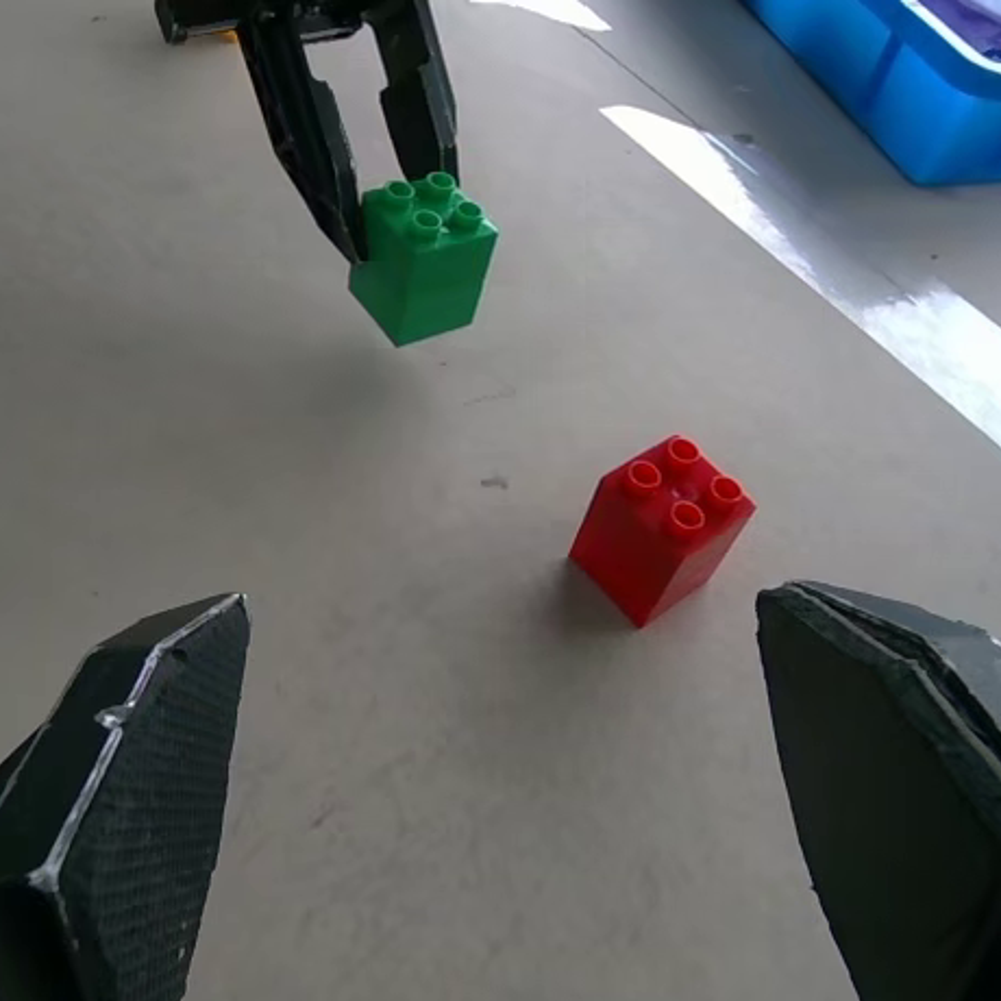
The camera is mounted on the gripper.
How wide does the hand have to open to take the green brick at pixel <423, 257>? approx. 0.035 m
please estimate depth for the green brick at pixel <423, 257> approx. 0.234 m
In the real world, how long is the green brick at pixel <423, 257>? approx. 0.049 m
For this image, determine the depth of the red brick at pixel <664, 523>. approx. 0.208 m
